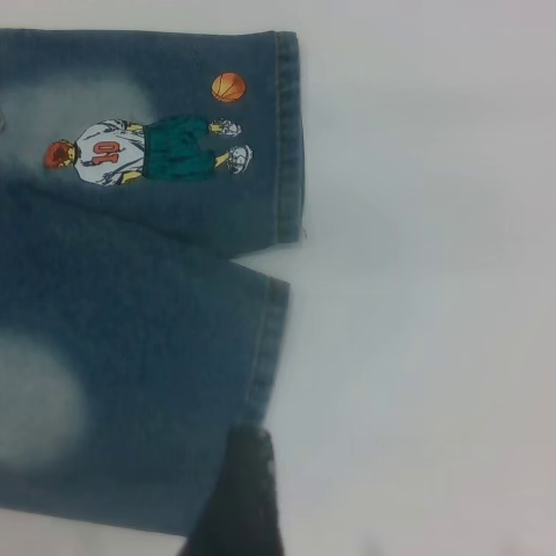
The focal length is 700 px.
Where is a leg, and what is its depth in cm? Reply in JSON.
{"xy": [63, 371], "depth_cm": 51.9}
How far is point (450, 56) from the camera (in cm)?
57.1
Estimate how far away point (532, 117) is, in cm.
54.0
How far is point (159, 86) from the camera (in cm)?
60.3
